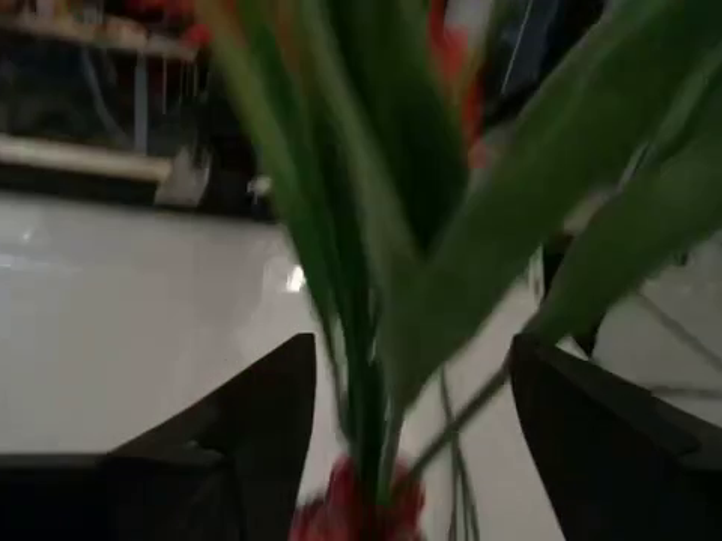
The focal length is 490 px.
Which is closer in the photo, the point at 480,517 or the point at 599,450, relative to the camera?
the point at 599,450

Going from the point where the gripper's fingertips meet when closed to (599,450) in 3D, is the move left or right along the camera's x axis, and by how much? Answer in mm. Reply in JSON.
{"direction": "right", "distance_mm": 22}

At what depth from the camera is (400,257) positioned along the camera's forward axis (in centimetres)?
10.8

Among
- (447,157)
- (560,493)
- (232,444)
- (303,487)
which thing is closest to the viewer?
(232,444)

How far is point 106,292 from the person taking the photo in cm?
42.9

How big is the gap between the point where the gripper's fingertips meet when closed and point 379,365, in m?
0.017

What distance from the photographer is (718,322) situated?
2.664 m

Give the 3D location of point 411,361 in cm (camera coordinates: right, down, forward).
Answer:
(1.2, 2.2, 11.9)

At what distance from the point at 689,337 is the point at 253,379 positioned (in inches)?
116.20

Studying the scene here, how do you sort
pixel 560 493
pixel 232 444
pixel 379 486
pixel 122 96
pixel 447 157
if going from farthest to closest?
pixel 122 96 → pixel 379 486 → pixel 447 157 → pixel 560 493 → pixel 232 444

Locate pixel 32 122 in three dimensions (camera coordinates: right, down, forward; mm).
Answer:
(-2185, -986, 3283)

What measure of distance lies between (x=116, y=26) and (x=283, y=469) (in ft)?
9.941

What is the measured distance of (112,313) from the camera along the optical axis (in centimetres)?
40.5

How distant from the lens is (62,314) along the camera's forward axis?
392 millimetres

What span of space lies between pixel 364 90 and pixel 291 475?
0.075m

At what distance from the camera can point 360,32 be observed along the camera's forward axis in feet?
0.312

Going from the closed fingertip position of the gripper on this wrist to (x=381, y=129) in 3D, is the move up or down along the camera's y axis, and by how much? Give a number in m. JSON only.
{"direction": "up", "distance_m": 0.050}

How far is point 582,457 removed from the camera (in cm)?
7.6

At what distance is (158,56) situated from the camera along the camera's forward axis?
2405 millimetres

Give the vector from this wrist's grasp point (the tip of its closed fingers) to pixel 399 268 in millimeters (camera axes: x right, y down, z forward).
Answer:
(-5, -21, 0)

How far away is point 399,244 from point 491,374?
0.349 meters

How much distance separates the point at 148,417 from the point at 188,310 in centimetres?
12.5

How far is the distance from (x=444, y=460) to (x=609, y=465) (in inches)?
11.16

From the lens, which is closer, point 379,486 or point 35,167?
point 379,486

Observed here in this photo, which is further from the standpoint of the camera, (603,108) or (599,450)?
(603,108)

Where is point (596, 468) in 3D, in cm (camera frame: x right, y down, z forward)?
(3.6, 3.0, 7.2)

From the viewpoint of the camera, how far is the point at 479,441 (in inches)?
13.92
